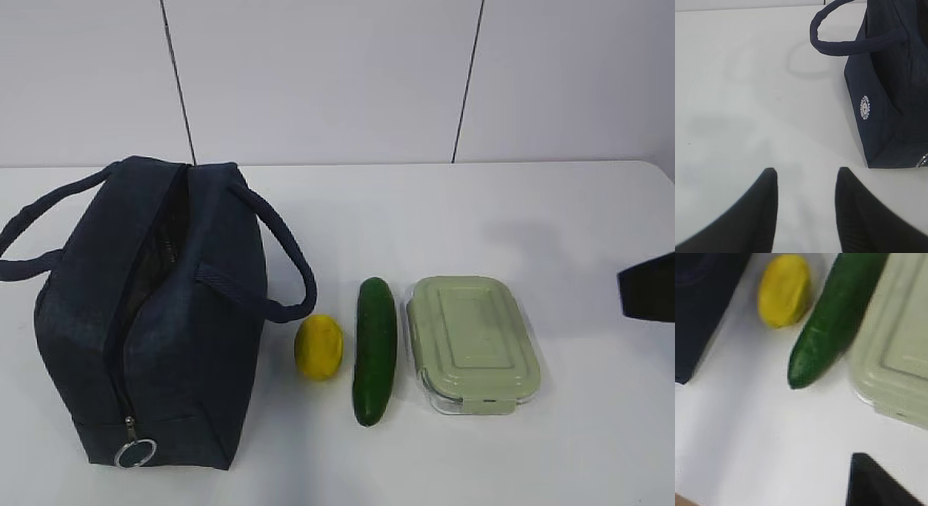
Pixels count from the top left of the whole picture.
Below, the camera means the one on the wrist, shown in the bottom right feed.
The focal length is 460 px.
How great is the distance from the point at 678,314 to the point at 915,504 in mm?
351

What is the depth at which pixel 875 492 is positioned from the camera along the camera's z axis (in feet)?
0.317

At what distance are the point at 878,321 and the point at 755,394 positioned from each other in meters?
0.142

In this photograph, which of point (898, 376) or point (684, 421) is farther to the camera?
point (684, 421)

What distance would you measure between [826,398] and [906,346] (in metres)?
0.097

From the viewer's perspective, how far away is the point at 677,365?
1.406 feet

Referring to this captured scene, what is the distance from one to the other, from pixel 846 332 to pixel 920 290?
72mm

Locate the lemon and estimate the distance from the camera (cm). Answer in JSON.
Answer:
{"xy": [782, 289], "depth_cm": 40.2}

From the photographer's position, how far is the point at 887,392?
0.322 metres

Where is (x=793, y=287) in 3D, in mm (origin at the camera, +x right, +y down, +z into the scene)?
(-8, -80, 402)

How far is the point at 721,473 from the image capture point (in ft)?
1.357

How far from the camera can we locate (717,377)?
0.446m

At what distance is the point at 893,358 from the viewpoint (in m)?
0.328

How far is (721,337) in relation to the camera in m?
0.458

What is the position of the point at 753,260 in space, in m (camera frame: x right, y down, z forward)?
(-0.050, -0.123, 0.472)

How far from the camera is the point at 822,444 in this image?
1.274 ft

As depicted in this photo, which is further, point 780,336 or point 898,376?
point 780,336
